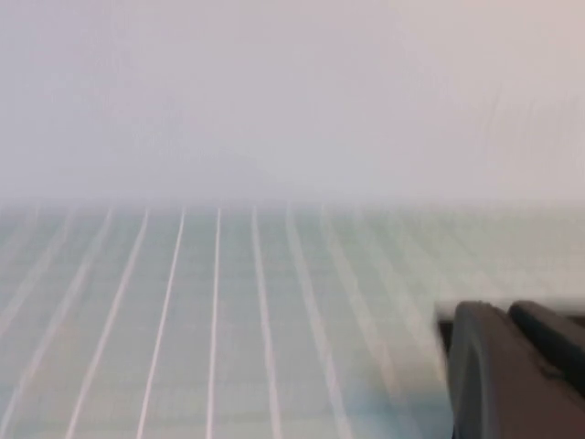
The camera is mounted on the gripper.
> camera to pixel (x=559, y=386) distance pls
Tell me briefly.
Roughly 8.8 cm.
> How far away from the viewer does pixel (x=138, y=380) sit? Tell me briefly.
It's about 46.3 cm away.
> Any idea how far pixel (x=103, y=350) is from pixel (x=228, y=245)? Tell me briefly.
Around 27.0 cm.
> Is pixel (x=287, y=20) at less than 170 cm from the camera? True or false?
true
> Would pixel (x=267, y=14) be farther from the viewpoint than pixel (x=361, y=167)? True or false?
false
> How far is pixel (x=103, y=350) from me, looking through this camera? Tell me briefly.
About 50.2 cm.
> the depth at pixel (x=228, y=245)? Tell me briefly.
I'd say 74.3 cm.
